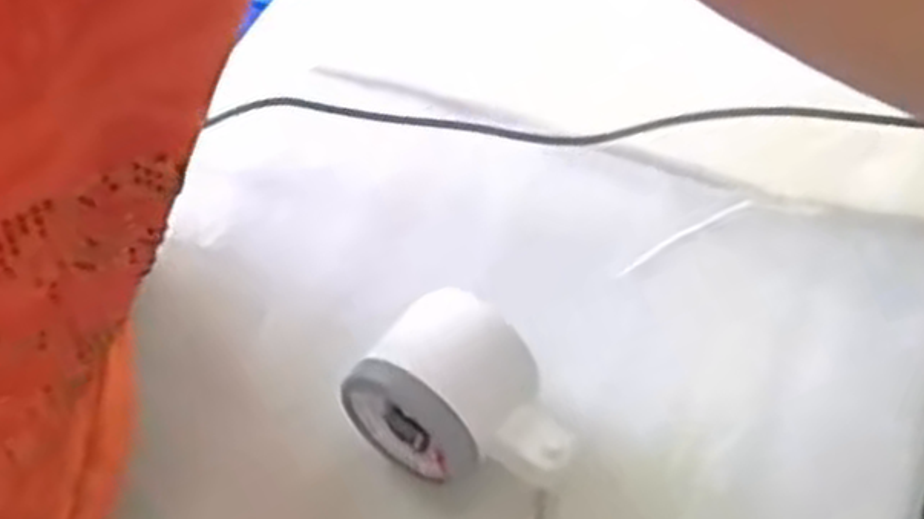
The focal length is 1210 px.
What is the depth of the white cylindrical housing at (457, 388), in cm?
44.5
